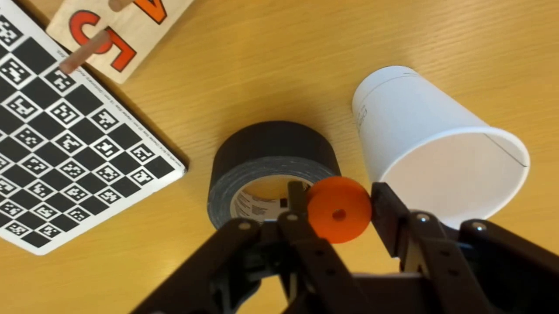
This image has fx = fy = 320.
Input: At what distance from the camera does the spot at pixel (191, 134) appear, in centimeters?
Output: 27.8
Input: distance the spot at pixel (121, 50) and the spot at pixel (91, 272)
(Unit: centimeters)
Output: 31.4
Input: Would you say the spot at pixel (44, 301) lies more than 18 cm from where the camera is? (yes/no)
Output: Yes.
